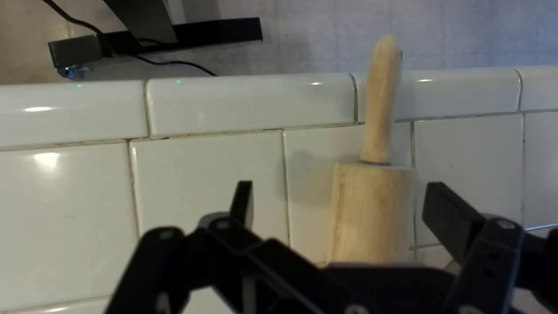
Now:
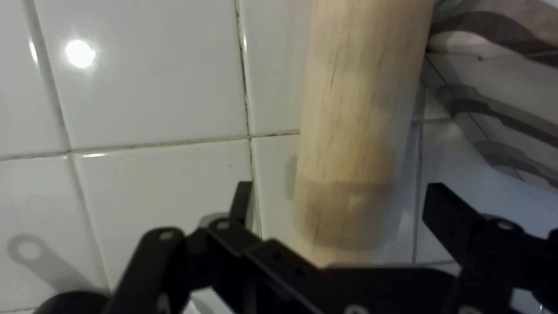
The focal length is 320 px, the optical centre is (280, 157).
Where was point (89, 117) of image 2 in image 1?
out of view
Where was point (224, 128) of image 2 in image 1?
out of view
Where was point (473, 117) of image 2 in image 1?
out of view
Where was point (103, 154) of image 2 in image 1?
out of view
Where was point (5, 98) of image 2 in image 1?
out of view
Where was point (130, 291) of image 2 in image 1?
on the gripper
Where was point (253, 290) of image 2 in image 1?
on the gripper
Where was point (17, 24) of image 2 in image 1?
out of view
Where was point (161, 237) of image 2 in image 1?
on the gripper
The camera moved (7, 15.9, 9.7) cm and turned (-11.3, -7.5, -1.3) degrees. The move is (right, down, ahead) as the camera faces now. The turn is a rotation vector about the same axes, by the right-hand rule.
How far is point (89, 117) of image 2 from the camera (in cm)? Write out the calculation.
Match in image 1: out of view, so can't triangulate
Depth ≈ 19.4 cm
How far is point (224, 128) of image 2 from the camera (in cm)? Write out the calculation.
Match in image 1: out of view, so can't triangulate
Depth ≈ 20.1 cm
